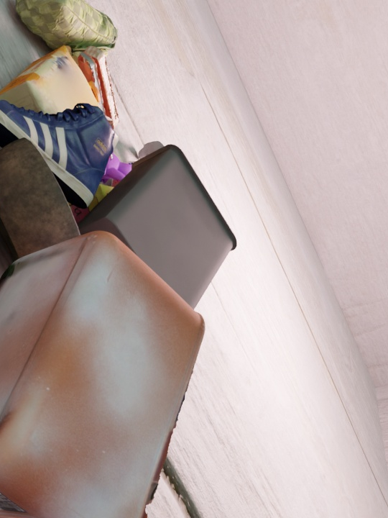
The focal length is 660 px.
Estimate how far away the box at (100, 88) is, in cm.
112.7
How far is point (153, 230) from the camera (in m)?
0.884
